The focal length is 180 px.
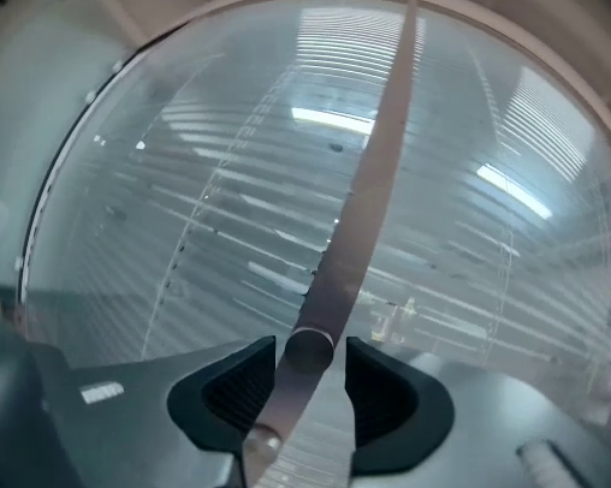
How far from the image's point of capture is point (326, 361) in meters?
0.098

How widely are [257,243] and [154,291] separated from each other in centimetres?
15.1

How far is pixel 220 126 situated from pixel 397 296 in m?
0.313

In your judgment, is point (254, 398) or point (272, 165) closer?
point (254, 398)

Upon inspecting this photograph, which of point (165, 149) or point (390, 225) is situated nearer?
point (390, 225)

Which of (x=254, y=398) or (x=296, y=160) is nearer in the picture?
(x=254, y=398)

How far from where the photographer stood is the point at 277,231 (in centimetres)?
17.6

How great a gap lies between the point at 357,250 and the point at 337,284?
0.097 ft

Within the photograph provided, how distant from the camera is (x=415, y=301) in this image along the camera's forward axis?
14.2 centimetres

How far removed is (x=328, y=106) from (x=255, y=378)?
0.954 ft

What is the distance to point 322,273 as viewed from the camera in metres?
0.131

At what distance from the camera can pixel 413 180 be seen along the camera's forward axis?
0.558ft

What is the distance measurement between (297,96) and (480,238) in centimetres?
29.6

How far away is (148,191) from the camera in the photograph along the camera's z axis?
8.74 inches

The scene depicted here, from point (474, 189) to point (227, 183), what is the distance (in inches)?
11.30

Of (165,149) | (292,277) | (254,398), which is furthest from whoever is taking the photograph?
(165,149)

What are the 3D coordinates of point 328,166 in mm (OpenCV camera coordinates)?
(25, -85, 189)

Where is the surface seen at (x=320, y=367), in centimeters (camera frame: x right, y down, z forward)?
(0.9, 7.6, 9.8)

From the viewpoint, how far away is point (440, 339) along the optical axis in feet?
0.418

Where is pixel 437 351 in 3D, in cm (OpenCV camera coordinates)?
(11.9, 9.7, 12.6)

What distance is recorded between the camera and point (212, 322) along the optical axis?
0.534 ft

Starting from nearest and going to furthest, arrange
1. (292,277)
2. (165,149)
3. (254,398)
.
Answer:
(254,398) → (292,277) → (165,149)

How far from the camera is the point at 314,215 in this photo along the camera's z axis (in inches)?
6.96
